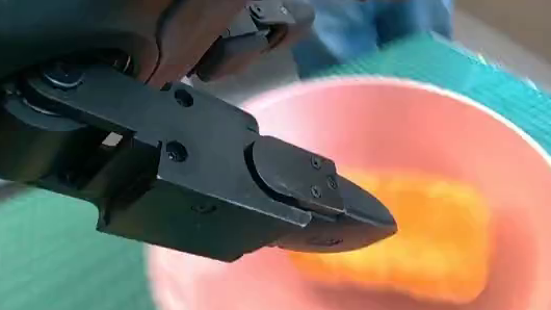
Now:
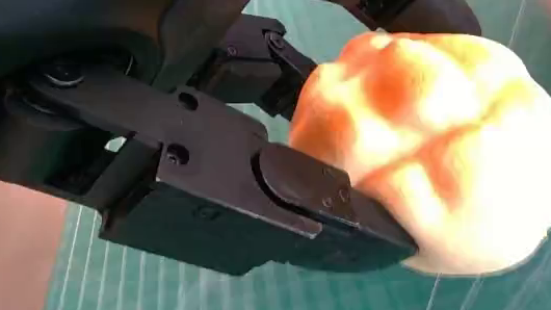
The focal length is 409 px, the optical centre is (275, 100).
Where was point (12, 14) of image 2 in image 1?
on the gripper
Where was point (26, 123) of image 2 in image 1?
on the gripper
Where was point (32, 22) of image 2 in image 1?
on the gripper
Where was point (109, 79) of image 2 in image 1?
on the gripper
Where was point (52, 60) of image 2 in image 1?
on the gripper
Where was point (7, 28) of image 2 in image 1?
on the gripper
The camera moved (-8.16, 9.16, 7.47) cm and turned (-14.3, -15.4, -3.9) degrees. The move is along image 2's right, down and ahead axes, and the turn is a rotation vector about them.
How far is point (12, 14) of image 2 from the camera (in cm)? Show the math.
Same point in image 1: it moves with the camera, so can't triangulate
Depth ≈ 5.1 cm
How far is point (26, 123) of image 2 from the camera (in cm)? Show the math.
Same point in image 1: it moves with the camera, so can't triangulate
Depth ≈ 5.8 cm
